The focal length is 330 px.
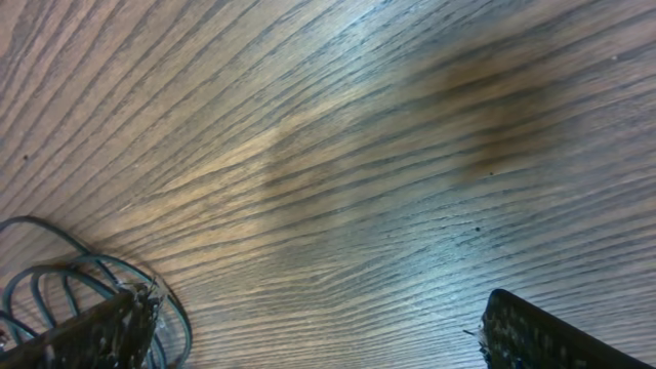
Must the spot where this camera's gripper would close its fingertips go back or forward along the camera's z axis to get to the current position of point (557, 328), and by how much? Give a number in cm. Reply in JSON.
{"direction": "back", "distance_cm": 2.6}

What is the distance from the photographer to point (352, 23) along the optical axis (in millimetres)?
117

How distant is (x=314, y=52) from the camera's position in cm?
12.4

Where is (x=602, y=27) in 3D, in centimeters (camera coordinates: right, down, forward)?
(8.2, -4.6, 9.7)

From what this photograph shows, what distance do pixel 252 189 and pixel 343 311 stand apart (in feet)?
0.249

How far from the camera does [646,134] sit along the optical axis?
10.4cm

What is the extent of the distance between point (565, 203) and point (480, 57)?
0.199 ft

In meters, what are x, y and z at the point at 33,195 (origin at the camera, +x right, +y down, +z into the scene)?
(-0.181, 0.008, 0.204)

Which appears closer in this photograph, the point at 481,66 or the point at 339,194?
the point at 481,66

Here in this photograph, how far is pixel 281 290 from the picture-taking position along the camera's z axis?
0.174m

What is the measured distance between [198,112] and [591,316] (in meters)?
0.184

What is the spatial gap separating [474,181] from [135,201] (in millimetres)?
169

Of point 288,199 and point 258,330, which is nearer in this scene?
point 288,199

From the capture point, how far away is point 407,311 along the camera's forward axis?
155 mm

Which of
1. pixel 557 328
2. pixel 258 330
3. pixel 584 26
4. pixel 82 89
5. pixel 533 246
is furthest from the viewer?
pixel 258 330

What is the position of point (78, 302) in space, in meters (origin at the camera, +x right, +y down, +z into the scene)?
(-0.176, 0.086, 0.235)

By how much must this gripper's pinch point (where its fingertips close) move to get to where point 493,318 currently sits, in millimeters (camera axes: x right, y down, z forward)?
(47, 2, -4)

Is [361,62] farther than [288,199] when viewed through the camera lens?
No

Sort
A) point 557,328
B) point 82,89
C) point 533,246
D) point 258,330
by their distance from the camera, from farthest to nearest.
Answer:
point 258,330 → point 82,89 → point 533,246 → point 557,328

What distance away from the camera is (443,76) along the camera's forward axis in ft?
0.375

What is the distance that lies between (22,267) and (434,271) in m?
0.284

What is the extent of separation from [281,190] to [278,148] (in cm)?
2.0

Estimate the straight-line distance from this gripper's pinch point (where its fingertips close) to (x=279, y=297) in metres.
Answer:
0.089

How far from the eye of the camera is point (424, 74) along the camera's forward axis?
11.6 cm

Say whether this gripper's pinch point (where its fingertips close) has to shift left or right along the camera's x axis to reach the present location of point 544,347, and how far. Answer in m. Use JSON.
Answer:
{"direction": "right", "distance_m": 0.047}

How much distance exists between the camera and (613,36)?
9.7cm

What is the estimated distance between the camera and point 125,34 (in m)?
0.144
